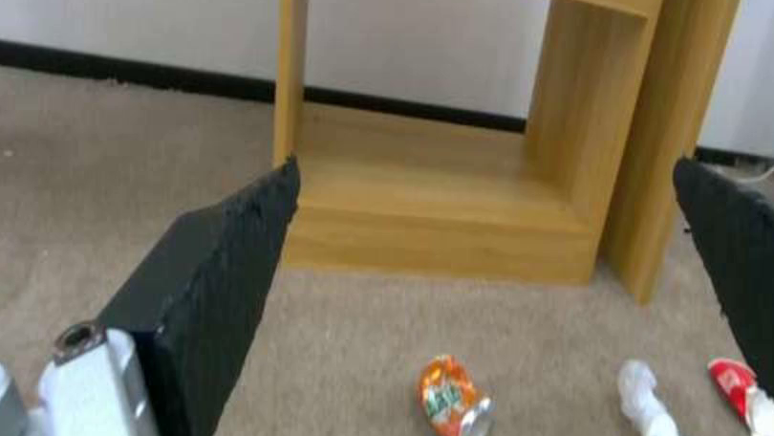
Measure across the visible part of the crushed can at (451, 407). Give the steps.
Real span ~ 7.7 cm
Edges: (430, 426), (476, 387)
Apparent span = sqrt((476 - 430)**2 + (426 - 387)**2) = 60 px
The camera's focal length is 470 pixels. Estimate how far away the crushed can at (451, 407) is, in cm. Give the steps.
Distance from the camera = focal length * real span / apparent span = 470 * 7.7 / 60 = 60.3 cm
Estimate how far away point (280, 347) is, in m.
0.623
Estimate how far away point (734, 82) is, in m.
1.568
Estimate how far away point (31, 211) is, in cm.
72.1
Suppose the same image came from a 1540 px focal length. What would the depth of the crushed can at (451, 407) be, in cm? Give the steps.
Distance from the camera = focal length * real span / apparent span = 1540 * 7.7 / 60 = 197.6 cm
